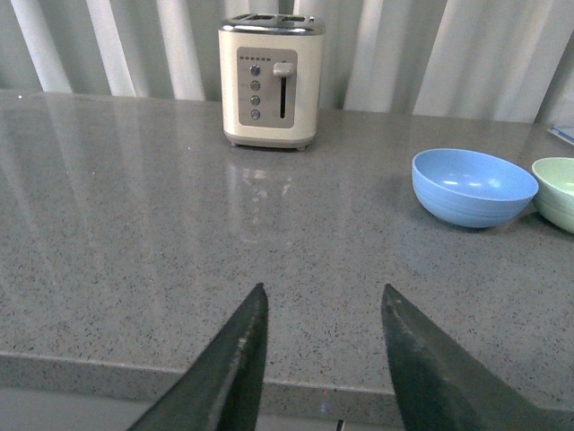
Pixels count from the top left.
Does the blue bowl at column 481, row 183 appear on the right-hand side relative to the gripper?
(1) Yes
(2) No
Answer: (1) Yes
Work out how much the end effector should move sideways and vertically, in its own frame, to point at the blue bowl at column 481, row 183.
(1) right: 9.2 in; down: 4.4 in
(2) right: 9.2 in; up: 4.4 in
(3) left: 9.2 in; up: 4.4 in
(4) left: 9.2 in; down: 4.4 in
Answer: (1) right: 9.2 in; down: 4.4 in
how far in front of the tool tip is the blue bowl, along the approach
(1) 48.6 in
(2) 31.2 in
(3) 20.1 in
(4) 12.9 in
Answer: (4) 12.9 in
